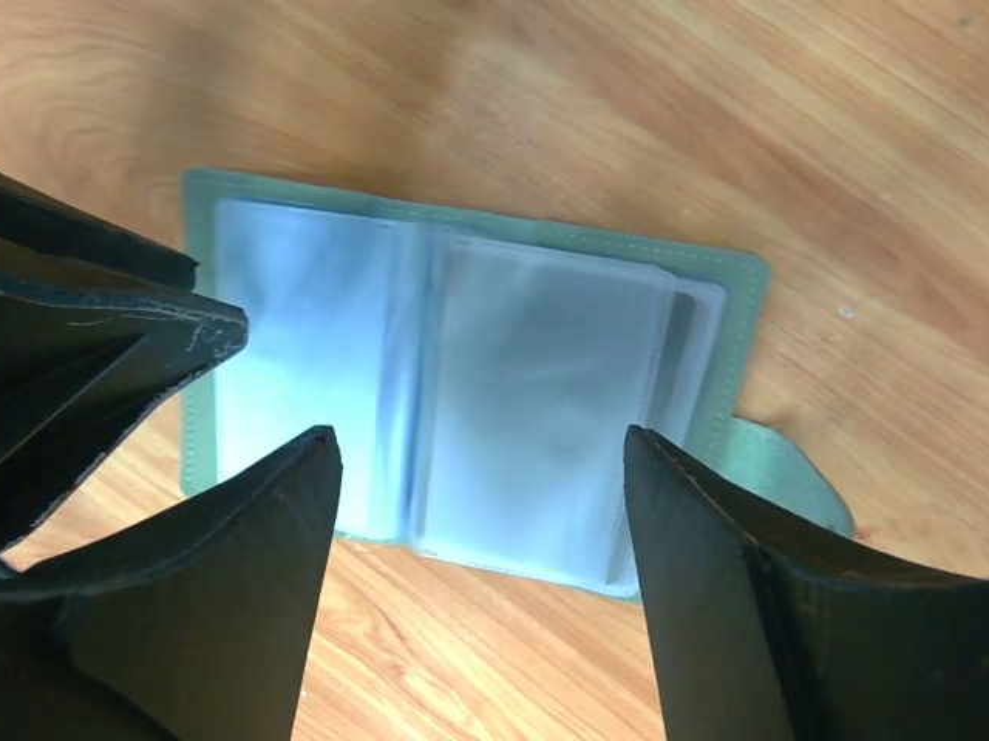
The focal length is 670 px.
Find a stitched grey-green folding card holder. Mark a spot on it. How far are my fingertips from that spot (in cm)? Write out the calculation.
Where the fingertips would meet: pixel (453, 447), depth ≈ 14.9 cm
Stitched grey-green folding card holder: pixel (493, 258), depth ≈ 16.9 cm
Ahead = object depth − fingertip depth = 16.9 − 14.9 = 2.0 cm
Right of the fingertips ≈ 0.9 cm
Down from the fingertips ≈ -4.5 cm
Distance = √(ahead² + right² + down²) = √(2.0² + 0.9² + (-4.5)²) = 5.0 cm
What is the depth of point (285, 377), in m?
0.194
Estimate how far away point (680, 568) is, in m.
0.103
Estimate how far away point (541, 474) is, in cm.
18.3
